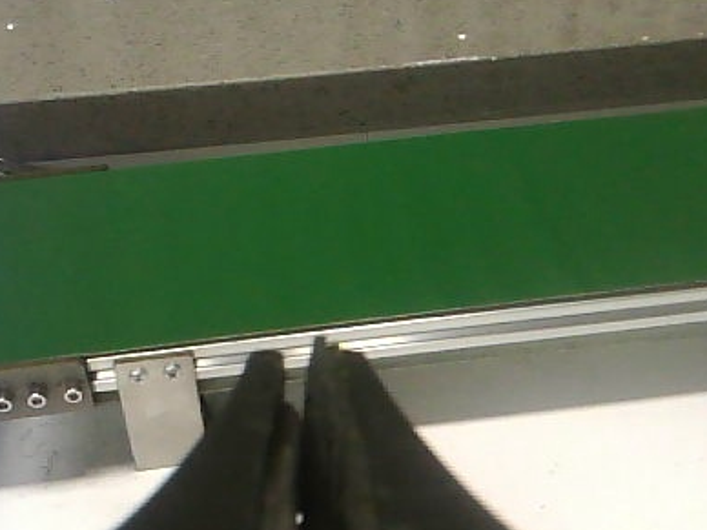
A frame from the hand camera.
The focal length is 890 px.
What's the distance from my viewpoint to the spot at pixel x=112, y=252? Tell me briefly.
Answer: Approximately 17.1 inches.
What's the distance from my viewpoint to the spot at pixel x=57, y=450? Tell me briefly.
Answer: Approximately 16.8 inches.
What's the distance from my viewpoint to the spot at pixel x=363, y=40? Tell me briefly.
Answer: Approximately 22.0 inches.
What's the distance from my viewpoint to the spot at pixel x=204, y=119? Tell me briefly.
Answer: Approximately 20.9 inches.
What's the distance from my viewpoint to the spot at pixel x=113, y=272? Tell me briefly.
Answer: Approximately 16.7 inches.
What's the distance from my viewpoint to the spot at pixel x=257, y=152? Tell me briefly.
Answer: Approximately 21.4 inches.
